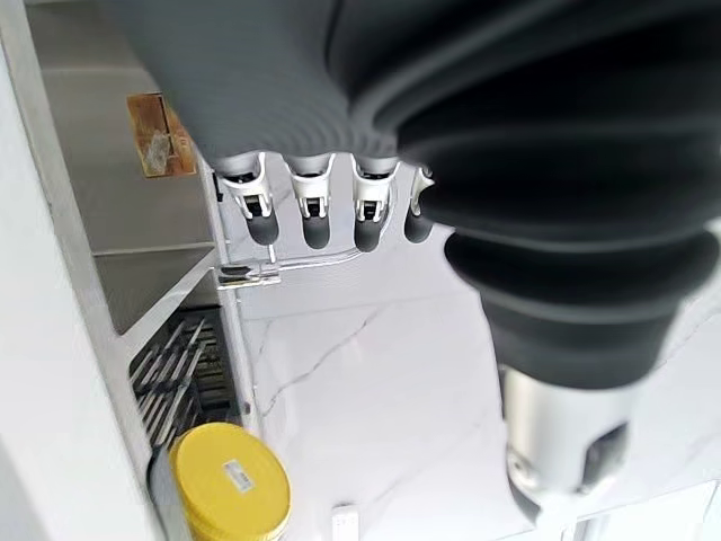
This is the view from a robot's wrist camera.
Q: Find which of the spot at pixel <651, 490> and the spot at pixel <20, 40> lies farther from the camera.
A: The spot at pixel <651, 490>, I'd say.
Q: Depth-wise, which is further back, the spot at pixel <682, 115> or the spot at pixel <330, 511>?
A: The spot at pixel <330, 511> lies farther out.
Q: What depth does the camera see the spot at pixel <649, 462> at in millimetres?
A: I'd say 988 mm.
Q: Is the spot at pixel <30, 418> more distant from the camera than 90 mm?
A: yes
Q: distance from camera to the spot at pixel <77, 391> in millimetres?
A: Approximately 191 mm.
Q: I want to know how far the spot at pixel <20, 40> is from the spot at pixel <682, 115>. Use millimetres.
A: Somewhere around 259 mm.
